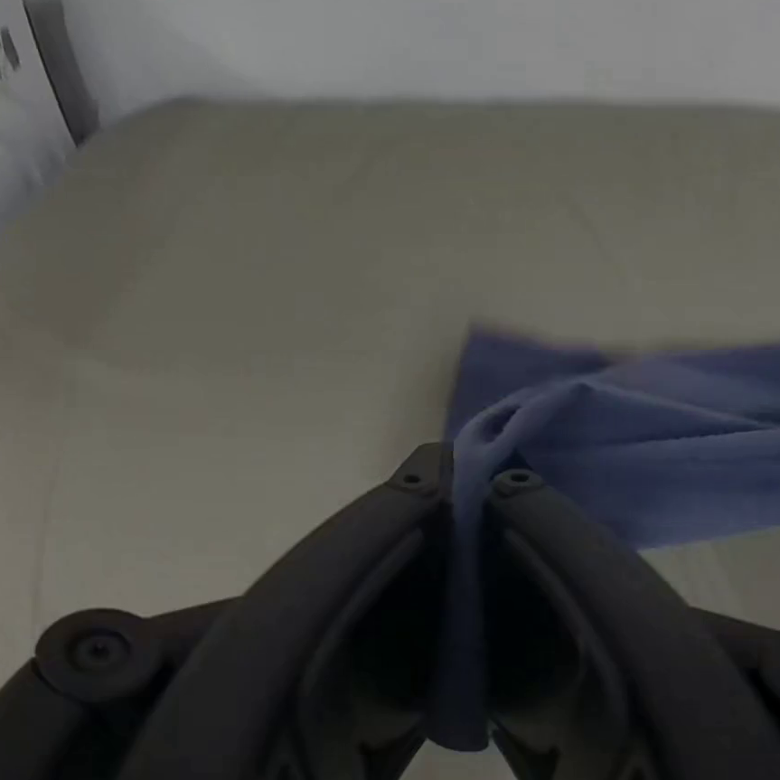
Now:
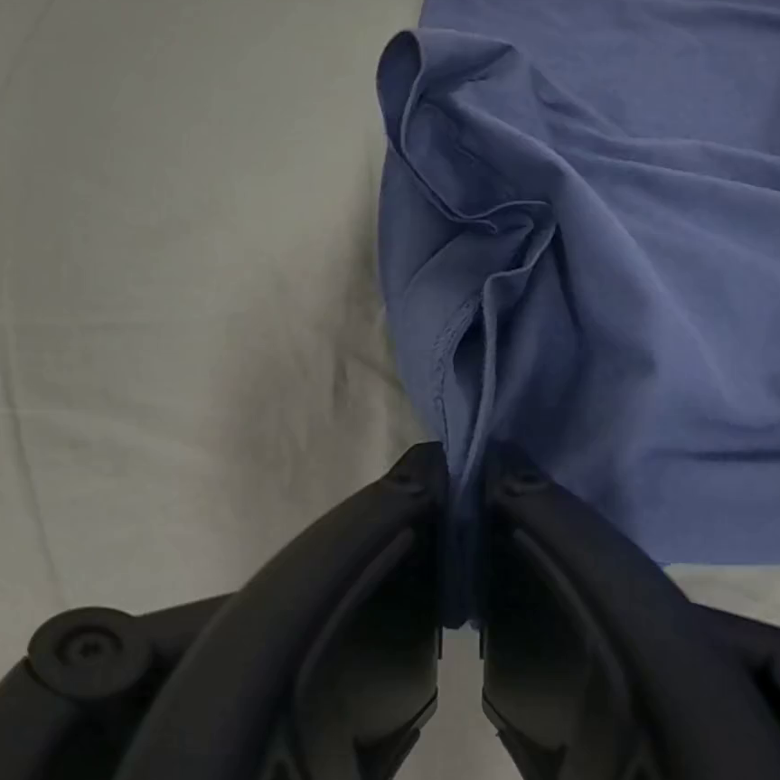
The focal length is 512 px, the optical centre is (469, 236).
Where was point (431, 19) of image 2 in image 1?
hidden
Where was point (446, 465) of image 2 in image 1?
on the gripper
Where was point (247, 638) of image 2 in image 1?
on the gripper
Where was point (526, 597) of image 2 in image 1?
on the gripper
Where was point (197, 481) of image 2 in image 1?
out of view
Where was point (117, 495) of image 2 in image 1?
out of view
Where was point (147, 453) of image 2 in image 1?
out of view
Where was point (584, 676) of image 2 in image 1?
on the gripper
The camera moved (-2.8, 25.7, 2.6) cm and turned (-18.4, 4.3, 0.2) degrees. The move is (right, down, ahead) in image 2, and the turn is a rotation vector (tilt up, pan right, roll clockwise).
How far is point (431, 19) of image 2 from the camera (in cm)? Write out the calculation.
Same point in image 1: hidden, so can't triangulate
Depth by eye ≈ 23.5 cm
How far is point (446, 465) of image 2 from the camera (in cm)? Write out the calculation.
Same point in image 1: it moves with the camera, so can't triangulate
Depth by eye ≈ 10.0 cm
